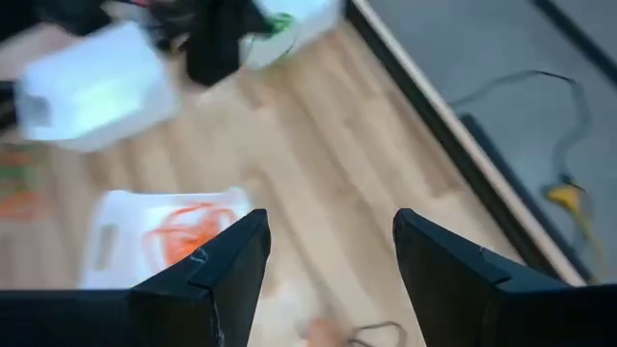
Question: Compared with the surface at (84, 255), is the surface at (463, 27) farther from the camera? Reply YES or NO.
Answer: YES

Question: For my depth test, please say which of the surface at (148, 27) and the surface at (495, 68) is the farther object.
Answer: surface at (495, 68)

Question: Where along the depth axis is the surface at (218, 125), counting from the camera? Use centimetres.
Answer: 48.8

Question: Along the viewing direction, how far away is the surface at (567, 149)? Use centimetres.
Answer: 122.1

